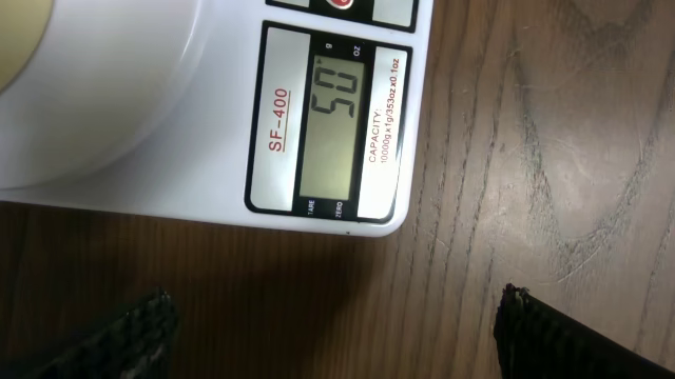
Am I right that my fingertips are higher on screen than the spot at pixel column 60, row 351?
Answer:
Yes.
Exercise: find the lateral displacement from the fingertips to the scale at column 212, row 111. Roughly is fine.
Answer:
Left 4cm.
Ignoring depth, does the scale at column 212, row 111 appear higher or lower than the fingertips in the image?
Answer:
Higher.
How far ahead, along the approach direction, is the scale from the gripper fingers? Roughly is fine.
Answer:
5cm.
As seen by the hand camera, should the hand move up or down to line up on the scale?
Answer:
Up.
